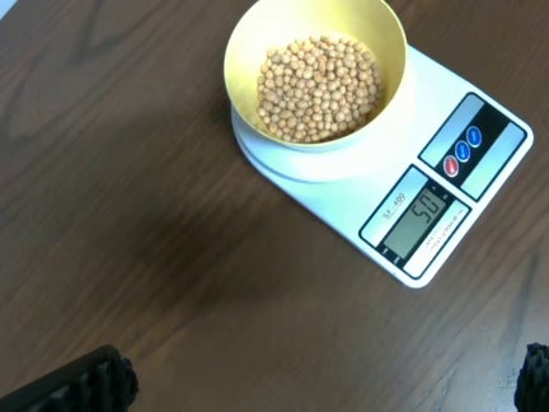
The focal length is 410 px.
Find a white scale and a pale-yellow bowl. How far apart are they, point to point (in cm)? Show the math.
White scale: pixel (403, 188), depth ≈ 30.3 cm
Pale-yellow bowl: pixel (278, 20), depth ≈ 29.1 cm
Offset across the image ≈ 14.8 cm
Depth offset = 30.3 − 29.1 = 1.2 cm
Distance = √(offset across the image² + depth offset²) = √(14.8² + 1.2²) = 14.8 cm
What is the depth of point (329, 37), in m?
0.306
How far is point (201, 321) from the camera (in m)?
0.319
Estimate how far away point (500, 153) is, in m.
0.305
